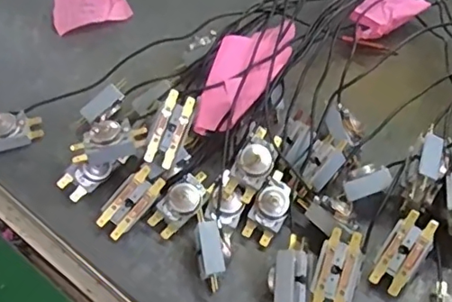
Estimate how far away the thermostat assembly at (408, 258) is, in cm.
38.8
